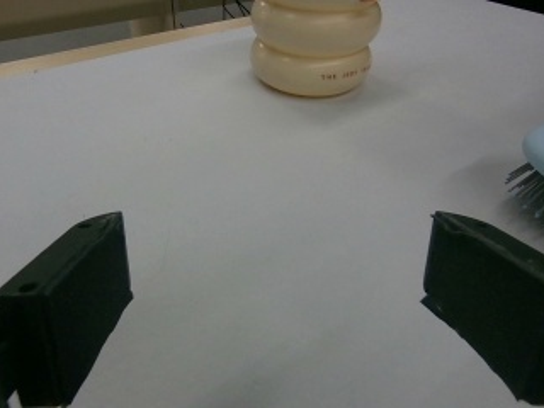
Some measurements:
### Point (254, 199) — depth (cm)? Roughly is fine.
22 cm.

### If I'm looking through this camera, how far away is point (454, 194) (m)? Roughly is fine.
0.24 m.

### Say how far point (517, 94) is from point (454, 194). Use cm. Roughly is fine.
18 cm.

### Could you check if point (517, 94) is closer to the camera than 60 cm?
Yes.

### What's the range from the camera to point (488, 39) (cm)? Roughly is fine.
45 cm.

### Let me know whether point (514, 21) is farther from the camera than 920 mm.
No.

